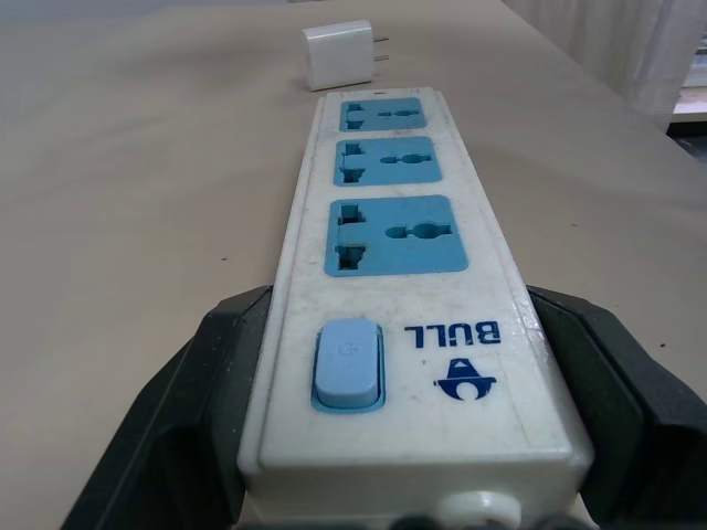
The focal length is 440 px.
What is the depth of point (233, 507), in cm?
6.4
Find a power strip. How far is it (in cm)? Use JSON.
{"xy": [401, 300], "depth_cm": 8.8}
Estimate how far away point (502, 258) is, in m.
0.096
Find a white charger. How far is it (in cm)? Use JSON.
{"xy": [339, 49], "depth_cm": 26.1}
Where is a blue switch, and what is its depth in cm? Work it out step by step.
Position in the image: (349, 352)
Endpoints: (316, 365), (381, 365)
Span in the image = 381 - 316 = 65 px
Real span: about 1.1 cm
Distance from the camera = focal length * real span / span in the image = 440 * 1.1 / 65 = 7.4 cm
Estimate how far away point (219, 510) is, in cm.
6.3
